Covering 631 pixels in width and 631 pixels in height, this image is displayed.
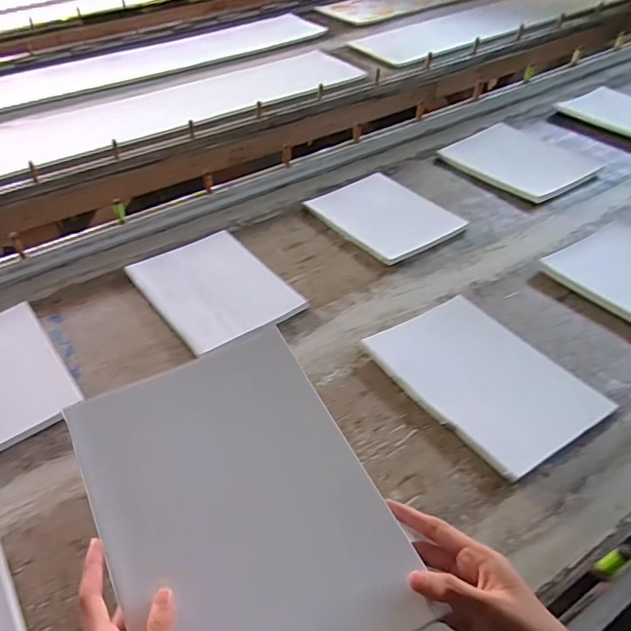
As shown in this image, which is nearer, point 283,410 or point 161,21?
point 283,410

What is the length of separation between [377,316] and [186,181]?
2.811 ft

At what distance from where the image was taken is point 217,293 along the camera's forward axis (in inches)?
32.01

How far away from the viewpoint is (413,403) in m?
0.667

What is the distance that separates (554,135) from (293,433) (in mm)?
1159

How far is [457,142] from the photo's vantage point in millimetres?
1211

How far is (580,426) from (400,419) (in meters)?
0.216

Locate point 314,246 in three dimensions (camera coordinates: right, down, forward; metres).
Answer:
(-0.008, -0.119, 0.946)

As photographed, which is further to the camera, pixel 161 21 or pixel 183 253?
pixel 161 21

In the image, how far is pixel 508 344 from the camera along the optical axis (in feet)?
2.509

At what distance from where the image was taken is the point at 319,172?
1.153m

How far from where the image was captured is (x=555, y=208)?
106.5cm

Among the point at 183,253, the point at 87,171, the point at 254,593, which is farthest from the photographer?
the point at 87,171

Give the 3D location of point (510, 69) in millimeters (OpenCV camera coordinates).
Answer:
(714, -901, 2142)

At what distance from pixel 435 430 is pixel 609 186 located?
2.515ft

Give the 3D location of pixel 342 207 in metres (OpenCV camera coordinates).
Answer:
(0.045, -0.202, 1.034)

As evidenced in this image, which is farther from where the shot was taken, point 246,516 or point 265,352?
point 265,352

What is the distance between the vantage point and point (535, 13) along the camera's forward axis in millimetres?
1888

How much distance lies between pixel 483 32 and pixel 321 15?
67.8cm

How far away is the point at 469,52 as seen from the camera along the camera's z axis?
1.741 meters

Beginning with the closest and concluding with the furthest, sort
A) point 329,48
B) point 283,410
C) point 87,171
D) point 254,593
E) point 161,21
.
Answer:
point 254,593 < point 283,410 < point 87,171 < point 329,48 < point 161,21

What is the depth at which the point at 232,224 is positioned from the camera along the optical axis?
0.991 metres

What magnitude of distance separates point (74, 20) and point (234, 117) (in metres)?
1.353
